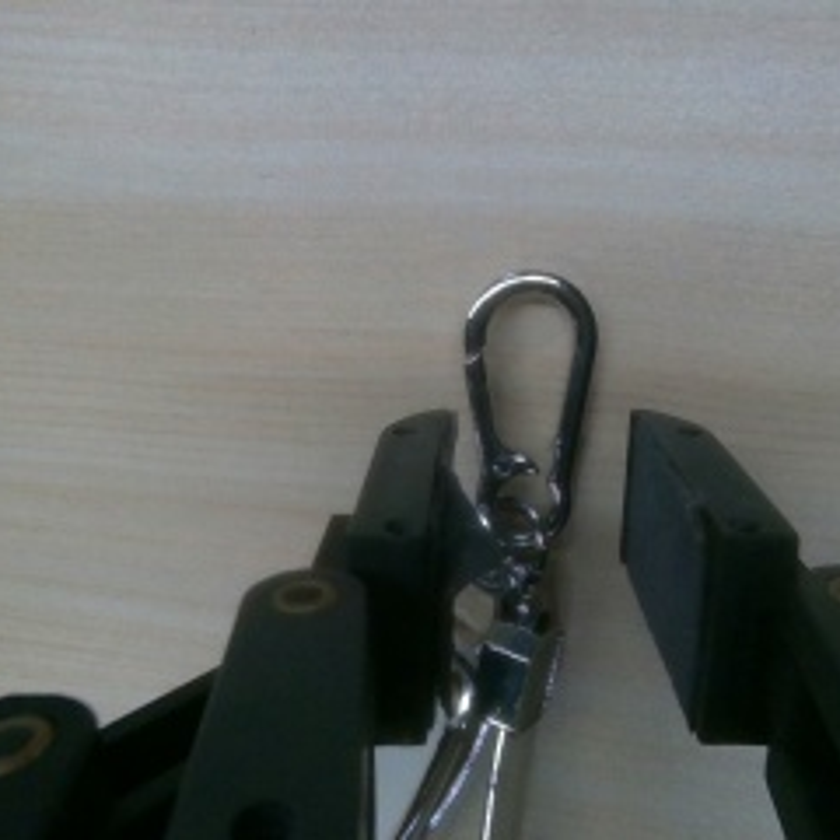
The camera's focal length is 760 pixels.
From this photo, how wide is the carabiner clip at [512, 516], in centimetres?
1.8 centimetres.
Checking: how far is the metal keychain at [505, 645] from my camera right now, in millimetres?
122 millimetres.
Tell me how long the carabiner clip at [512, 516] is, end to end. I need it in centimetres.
4.6 centimetres.
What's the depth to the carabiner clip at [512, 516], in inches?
5.2 inches.
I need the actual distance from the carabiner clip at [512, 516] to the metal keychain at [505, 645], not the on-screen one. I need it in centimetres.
2.2 centimetres.
